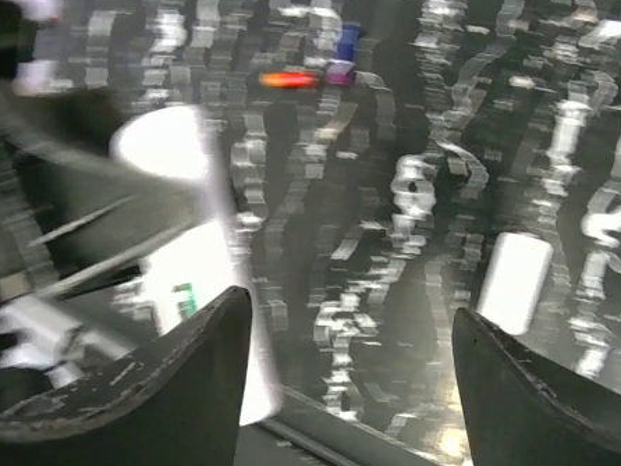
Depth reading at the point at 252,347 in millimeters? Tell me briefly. Around 236 millimetres.
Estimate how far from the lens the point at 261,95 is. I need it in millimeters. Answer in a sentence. It's about 472 millimetres away.
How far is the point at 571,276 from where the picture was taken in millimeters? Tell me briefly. Approximately 309 millimetres.
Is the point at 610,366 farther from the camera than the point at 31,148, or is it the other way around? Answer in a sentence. The point at 610,366 is deeper.
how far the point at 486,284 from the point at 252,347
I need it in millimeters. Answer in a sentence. The distance is about 175 millimetres.
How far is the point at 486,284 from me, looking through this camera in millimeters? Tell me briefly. Estimated at 342 millimetres.
